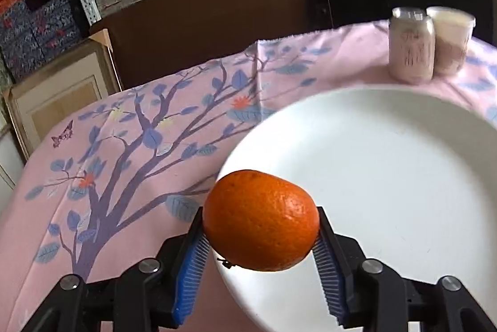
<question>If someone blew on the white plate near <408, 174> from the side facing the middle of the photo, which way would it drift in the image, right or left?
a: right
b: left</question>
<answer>a: right</answer>
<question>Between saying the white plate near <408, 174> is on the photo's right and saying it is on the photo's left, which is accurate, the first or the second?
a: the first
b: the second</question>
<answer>a: the first</answer>
